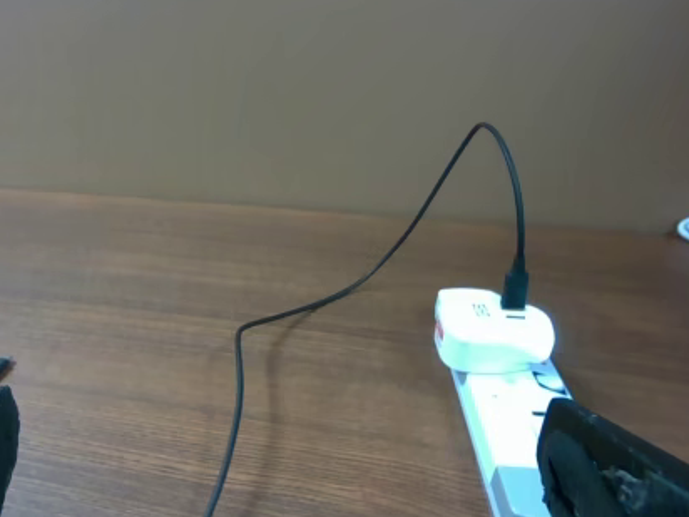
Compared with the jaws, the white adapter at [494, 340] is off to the right.
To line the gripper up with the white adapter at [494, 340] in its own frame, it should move 5.1 inches to the right and 5.1 inches down.
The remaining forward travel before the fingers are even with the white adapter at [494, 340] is 7.9 inches.
